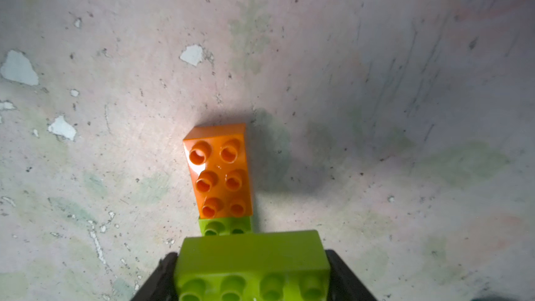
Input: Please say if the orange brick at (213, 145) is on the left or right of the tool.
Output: Confirmed: left.
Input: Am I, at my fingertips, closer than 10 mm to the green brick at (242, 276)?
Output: No
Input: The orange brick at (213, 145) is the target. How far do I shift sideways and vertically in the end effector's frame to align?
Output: Move 1.7 cm to the left and 3.9 cm up.
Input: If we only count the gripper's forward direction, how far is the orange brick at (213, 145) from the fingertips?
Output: 2.9 cm in the pointing direction.
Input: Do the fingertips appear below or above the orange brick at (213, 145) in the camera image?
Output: In the camera image, the fingertips are below the orange brick at (213, 145).
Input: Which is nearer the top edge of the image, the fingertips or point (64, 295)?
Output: The fingertips are nearer the top of the image than point (64, 295).
